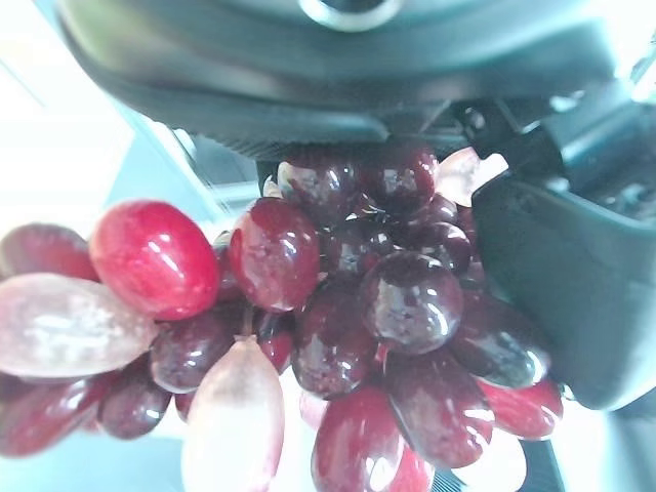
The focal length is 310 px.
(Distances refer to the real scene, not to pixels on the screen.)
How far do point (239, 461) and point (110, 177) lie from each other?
526mm

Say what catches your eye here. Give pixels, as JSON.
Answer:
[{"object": "red grapes", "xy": [338, 327]}]

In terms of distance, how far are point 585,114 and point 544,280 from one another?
1.17 inches

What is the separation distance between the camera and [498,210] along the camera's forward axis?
65 mm

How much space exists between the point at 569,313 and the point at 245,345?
2.73 inches

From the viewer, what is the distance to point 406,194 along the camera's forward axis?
8.2 centimetres

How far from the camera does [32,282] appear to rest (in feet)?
0.216

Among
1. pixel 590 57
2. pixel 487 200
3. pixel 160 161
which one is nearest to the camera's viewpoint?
pixel 590 57

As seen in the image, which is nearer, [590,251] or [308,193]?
[590,251]

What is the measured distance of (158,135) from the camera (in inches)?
22.16

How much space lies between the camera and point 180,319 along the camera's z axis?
75 millimetres

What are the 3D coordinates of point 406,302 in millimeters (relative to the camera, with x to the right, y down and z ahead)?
(12, 9, 60)

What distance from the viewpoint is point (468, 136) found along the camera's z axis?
63 mm

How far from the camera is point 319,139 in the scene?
6.3 cm

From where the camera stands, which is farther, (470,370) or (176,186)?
(176,186)

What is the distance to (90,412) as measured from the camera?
0.248ft

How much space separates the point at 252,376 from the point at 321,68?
0.210ft

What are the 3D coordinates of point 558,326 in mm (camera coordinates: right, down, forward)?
(43, 14, 63)
